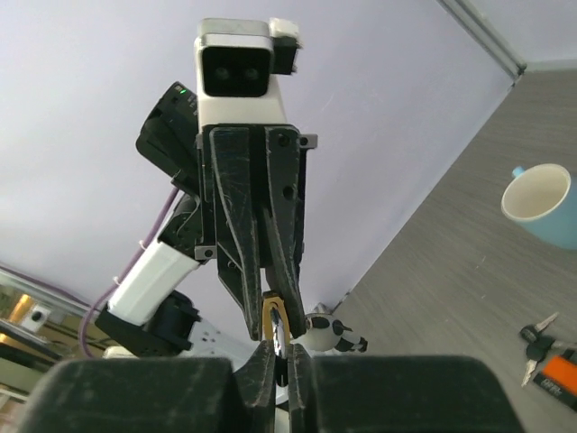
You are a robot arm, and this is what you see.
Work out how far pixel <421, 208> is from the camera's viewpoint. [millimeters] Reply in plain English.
Roughly 652 millimetres.

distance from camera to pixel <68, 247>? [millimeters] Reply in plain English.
Maybe 661 millimetres.

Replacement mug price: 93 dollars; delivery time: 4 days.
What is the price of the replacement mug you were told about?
The replacement mug costs 93 dollars.

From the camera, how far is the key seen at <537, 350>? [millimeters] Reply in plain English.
Somewhere near 401 millimetres.

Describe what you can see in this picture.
A robot arm with a two-fingered gripper reaches towards the camera beside a surface holding a mug and a bunch of keys, with a plain wall behind.

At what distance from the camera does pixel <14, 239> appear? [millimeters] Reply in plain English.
About 631 millimetres.

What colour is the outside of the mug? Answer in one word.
Blue

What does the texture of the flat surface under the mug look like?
It has a fine, streaky grain like wood.

